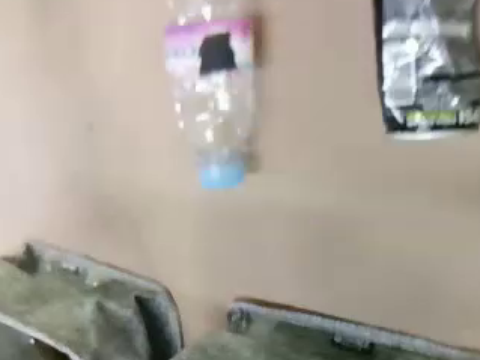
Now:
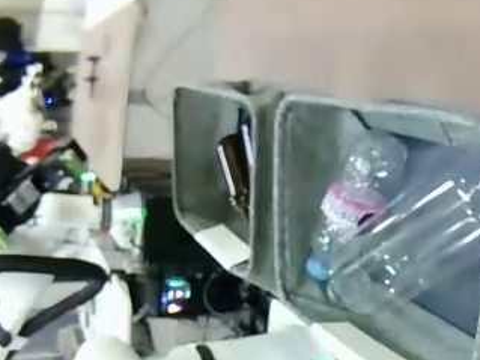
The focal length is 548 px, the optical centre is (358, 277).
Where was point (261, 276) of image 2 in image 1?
out of view
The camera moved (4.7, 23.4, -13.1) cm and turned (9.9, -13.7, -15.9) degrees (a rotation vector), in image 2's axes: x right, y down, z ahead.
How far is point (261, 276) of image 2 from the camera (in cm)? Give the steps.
Match in image 1: out of view, so can't triangulate
Depth ≈ 66.9 cm
